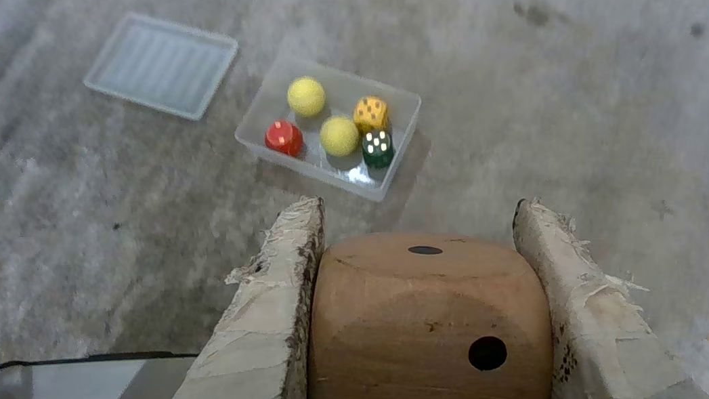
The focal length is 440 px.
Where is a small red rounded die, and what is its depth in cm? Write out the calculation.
Position in the image: (284, 138)
Endpoints: (267, 130), (302, 144)
Size in the image = √((302 − 267)² + (144 − 130)²) = 38 px
Actual size ≈ 6.1 cm
Distance = focal length × actual size ÷ size in the image = 440 × 6.1 ÷ 38 = 70.6 cm
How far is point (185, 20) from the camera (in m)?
0.889
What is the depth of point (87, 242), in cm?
76.8
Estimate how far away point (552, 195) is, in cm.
71.0
